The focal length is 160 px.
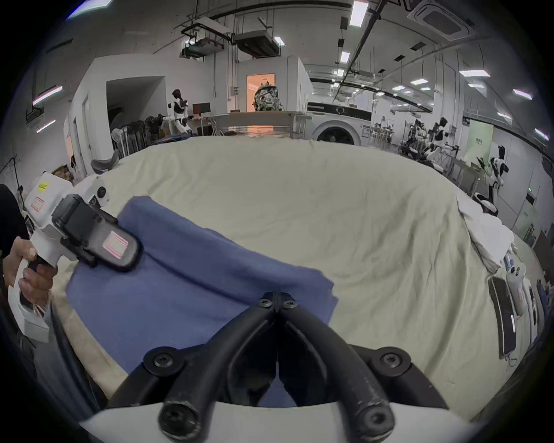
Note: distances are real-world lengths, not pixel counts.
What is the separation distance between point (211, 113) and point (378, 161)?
6355 millimetres

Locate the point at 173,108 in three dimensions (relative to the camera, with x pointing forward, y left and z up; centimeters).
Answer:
(256.3, 227.5, 250.3)

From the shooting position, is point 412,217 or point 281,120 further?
point 281,120

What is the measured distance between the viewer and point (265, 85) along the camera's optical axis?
3.749 ft

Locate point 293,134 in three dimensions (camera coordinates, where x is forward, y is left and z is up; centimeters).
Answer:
(136.1, -14.7, 79.6)

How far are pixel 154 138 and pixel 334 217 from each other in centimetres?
527.2

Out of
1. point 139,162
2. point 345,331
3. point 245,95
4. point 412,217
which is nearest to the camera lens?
point 345,331

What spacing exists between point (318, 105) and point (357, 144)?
487 millimetres

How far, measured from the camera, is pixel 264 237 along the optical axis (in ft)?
0.694

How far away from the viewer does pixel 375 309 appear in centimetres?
13.0

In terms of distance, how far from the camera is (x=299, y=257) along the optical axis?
0.622ft

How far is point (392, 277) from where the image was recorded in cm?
15.9

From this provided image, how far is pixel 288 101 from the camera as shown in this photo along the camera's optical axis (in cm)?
496.5

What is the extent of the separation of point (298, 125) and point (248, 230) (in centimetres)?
139.6

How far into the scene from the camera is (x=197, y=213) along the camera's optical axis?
0.250 metres

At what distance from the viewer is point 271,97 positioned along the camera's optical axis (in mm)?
1156

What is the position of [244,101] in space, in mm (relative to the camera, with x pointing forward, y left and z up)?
(5221, 1262, 4667)

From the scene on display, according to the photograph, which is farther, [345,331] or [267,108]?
[267,108]

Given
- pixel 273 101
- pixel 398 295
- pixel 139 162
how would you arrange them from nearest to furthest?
1. pixel 398 295
2. pixel 139 162
3. pixel 273 101

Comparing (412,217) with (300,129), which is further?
(300,129)

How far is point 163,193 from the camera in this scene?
30.5 cm

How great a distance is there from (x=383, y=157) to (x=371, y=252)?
67.0 cm

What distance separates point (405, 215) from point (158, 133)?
17.572 ft
